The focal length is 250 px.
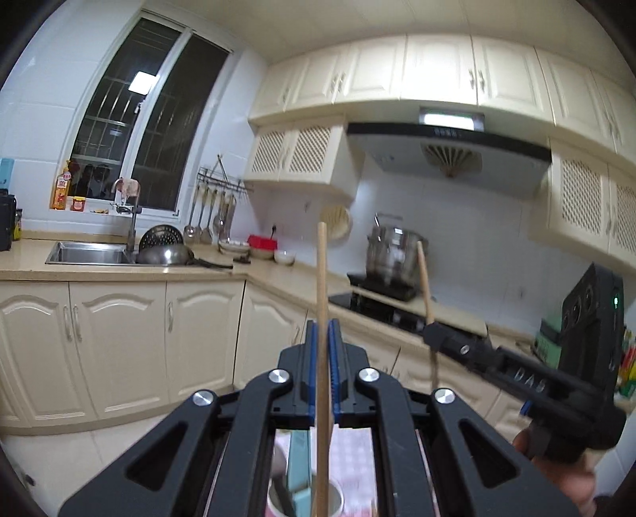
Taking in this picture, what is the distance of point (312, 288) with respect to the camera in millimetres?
1226

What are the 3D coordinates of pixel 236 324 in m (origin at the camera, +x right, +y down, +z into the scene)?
(-0.448, 0.312, 1.229)

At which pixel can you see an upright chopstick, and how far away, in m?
[322, 278], 0.141 m

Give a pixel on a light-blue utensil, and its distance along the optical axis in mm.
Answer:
(300,461), 197 mm

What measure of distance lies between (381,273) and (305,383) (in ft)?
3.321

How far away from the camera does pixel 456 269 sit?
46.95 inches

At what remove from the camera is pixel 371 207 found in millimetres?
1457

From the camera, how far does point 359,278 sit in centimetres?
102.9

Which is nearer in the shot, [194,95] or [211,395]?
[211,395]

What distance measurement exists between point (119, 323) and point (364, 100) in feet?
4.859

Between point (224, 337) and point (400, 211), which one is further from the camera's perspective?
point (400, 211)

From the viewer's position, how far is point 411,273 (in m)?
1.032

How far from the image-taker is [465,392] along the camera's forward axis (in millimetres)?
638

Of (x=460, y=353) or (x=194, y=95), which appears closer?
(x=460, y=353)

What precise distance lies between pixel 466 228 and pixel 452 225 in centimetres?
8.0

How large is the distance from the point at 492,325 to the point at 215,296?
1428mm

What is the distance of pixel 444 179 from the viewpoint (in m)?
1.212

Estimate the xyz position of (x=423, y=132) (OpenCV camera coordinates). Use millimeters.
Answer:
(405, -526, 799)

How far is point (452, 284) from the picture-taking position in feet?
3.942

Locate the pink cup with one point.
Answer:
(338, 503)
